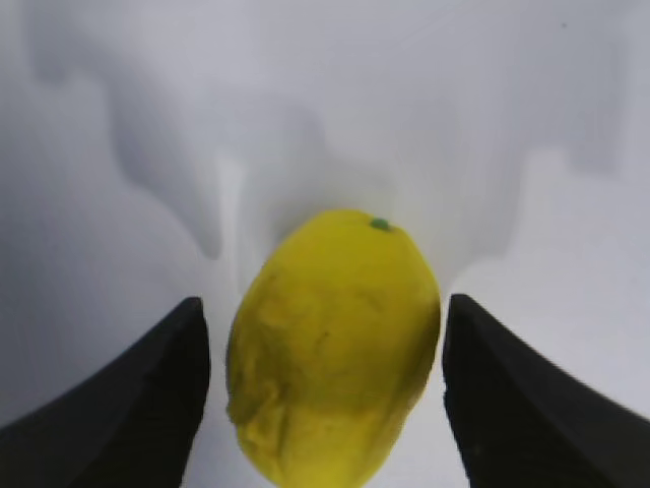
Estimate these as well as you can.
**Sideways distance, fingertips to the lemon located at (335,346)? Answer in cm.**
right 0.2

